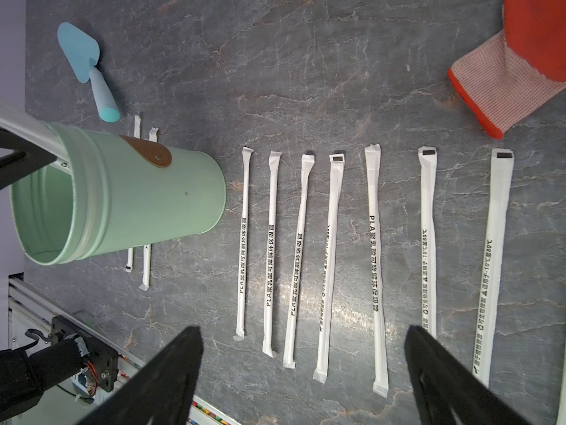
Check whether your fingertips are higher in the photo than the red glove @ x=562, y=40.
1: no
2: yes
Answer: 1: no
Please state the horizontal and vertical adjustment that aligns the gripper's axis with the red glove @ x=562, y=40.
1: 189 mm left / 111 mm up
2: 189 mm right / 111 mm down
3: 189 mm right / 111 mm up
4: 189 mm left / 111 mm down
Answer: 3: 189 mm right / 111 mm up
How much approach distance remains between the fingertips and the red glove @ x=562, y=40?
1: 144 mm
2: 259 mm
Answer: 1: 144 mm
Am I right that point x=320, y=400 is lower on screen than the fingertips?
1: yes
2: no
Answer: 1: yes
